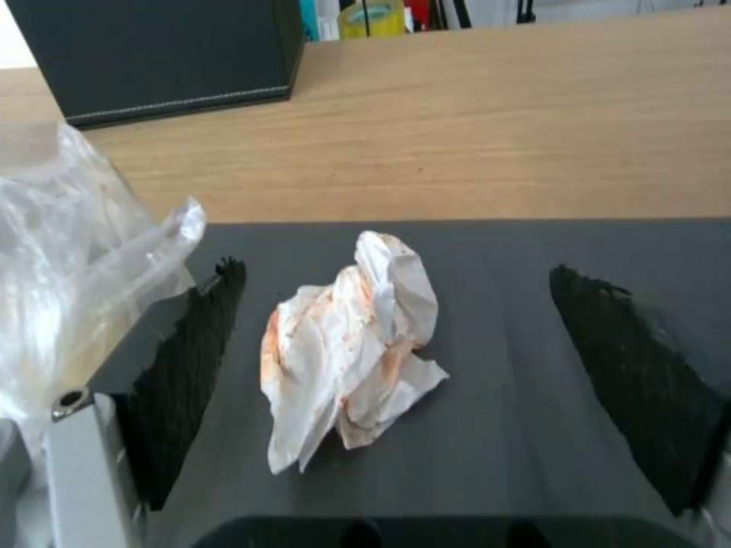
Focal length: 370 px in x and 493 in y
> Measure the surface at (462, 404) to the surface at (339, 173), straight line. Answer in metres. Round it.
0.14 meters
> Measure the surface at (510, 425) to the surface at (520, 492), straight line. Answer in metres. Round it.
0.02 meters
> Measure the surface at (65, 214) to the surface at (139, 184), straight line. Answer in metres. Round it.
0.16 meters
> Given the surface at (339, 173) and the surface at (65, 214), return the one farther from the camera.
the surface at (339, 173)
> Estimate depth: the surface at (462, 404). Answer in metres. Round it.
0.14 meters
> the surface at (166, 75) or the surface at (139, 184) nearer to camera
the surface at (139, 184)
